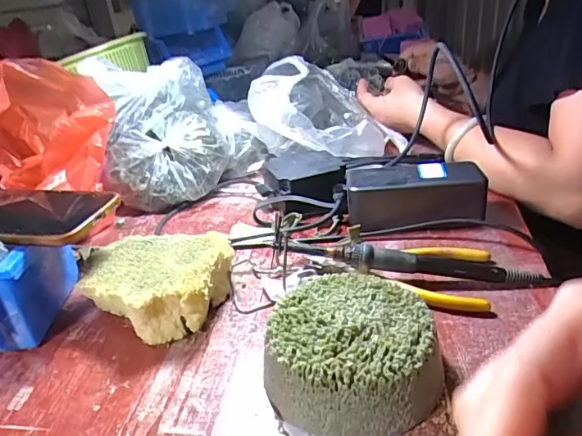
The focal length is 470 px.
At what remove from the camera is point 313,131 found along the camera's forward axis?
0.545 metres

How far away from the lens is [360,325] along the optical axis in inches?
10.89

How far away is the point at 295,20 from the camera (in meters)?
1.095

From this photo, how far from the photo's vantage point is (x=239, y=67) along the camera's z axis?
90.4 centimetres

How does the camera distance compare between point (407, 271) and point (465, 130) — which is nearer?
point (407, 271)

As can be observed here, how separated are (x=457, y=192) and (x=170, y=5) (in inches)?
26.41

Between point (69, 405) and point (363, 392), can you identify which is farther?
point (69, 405)

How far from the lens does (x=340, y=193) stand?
46.7 centimetres

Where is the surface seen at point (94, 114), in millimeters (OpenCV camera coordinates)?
(-195, -103, 463)

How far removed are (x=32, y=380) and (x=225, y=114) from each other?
16.42 inches

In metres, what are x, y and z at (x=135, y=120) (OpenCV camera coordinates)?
(-0.194, -0.121, 0.580)

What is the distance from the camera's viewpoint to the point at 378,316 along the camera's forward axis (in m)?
0.283

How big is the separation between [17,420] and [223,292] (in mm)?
162

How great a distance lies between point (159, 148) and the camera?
0.538 meters

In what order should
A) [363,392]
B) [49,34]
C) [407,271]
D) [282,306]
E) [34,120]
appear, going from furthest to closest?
[49,34]
[34,120]
[407,271]
[282,306]
[363,392]

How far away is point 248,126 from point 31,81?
0.253m

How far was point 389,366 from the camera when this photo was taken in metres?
0.251

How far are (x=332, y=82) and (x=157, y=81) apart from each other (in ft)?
0.790

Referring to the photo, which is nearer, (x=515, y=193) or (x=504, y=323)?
(x=504, y=323)

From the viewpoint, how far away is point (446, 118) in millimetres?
553

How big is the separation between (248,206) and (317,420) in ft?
1.054

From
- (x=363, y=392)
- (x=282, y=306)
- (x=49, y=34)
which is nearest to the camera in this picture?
(x=363, y=392)

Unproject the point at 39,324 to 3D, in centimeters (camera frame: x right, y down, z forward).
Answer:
(-19.5, 8.3, 36.1)
